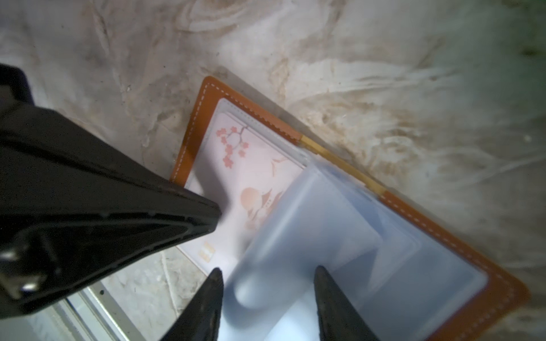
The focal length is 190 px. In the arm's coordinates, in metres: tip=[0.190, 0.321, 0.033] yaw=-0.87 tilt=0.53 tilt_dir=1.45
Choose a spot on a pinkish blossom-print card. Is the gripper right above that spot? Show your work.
Pinkish blossom-print card: at (245, 171)
Spot straight below the gripper: (266, 277)
Error right in the picture ≈ -0.015 m
Error up in the picture ≈ 0.048 m
Picture right, in the arm's axes = (cos(yaw), sin(yaw)) = (cos(-0.87), sin(-0.87)) = (0.645, -0.764)
Picture up, in the arm's axes = (-sin(yaw), cos(yaw)) = (0.764, 0.645)
Move = error right × picture right + error up × picture up = -0.015 × (0.645, -0.764) + 0.048 × (0.764, 0.645) = (0.027, 0.042) m
Target = tip + move = (0.190, 0.321) + (0.027, 0.042) = (0.217, 0.363) m
Length of the move = √(0.027² + 0.042²) = 0.050 m
Lined up (within 0.02 m)? 0.050 ≥ 0.02, so no
